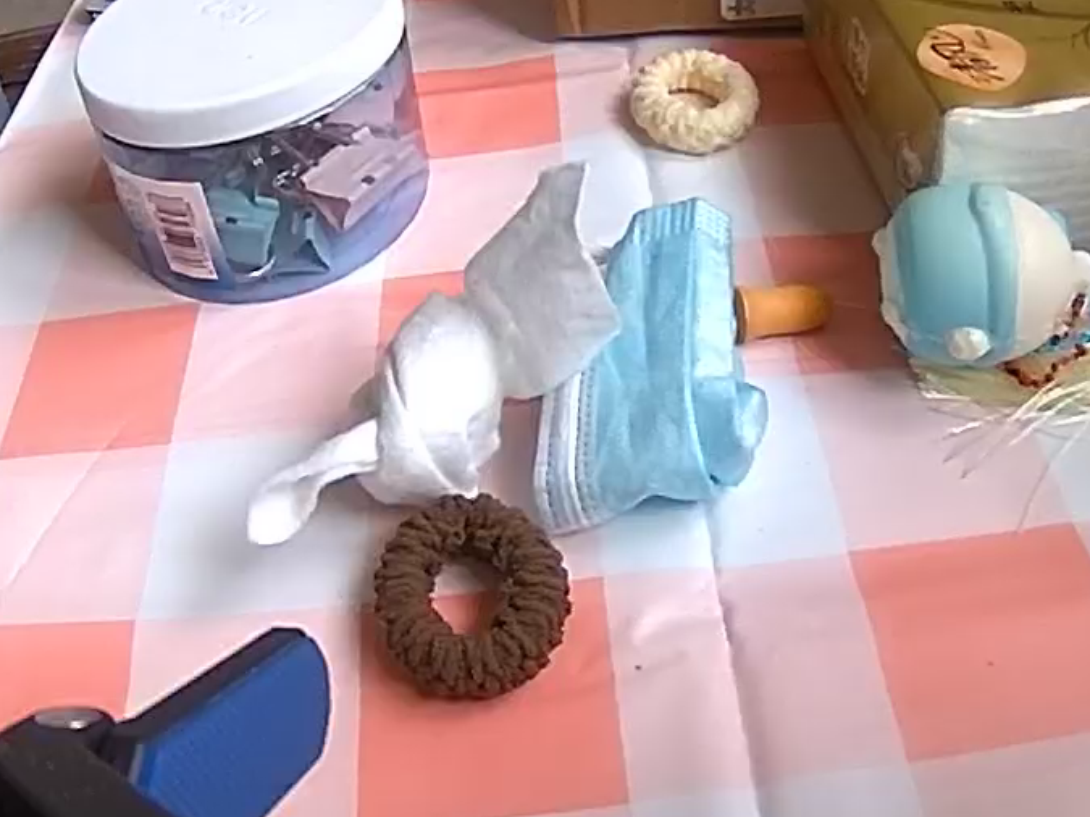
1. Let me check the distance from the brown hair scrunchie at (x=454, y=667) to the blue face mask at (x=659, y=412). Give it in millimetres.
71 mm
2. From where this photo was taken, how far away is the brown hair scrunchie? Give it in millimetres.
236 mm
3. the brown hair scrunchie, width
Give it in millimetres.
42 mm
